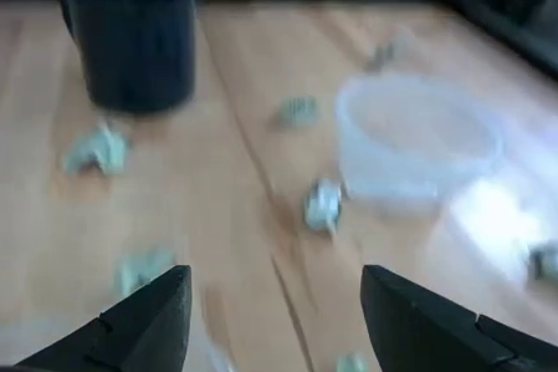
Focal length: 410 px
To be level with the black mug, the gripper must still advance 199 mm.
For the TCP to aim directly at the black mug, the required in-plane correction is 87 mm to the left and 77 mm up.
